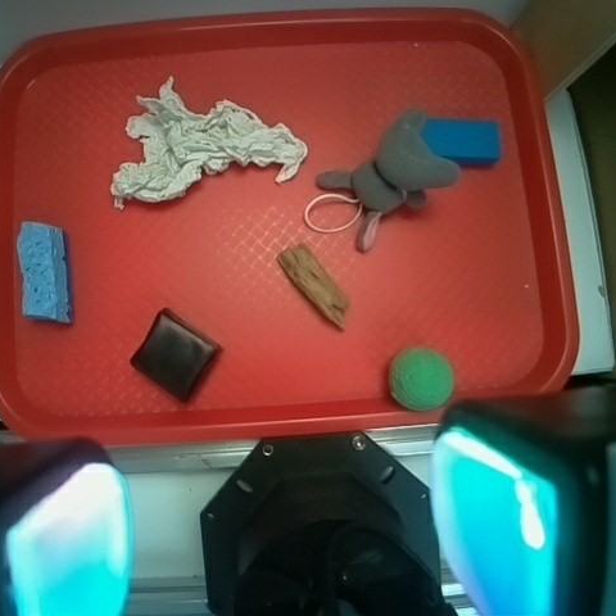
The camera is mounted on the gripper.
[request] Before I do anything, I need to know how wide the black block is. [centimetres] Round it. Digits only.
[reply] 4
[request] Is the blue sponge more than 6 centimeters wide, edge to edge? Answer yes or no.
[reply] No
[request] What is the length of the blue sponge at its widest or tallest, whichever is longer? [centimetres] Round it. Digits only.
[reply] 6
[request] Taking depth into account, what's the distance between the black block seen at x=176, y=354 and the red tray seen at x=266, y=410? [centimetres] Round it. Digits only.
[reply] 7
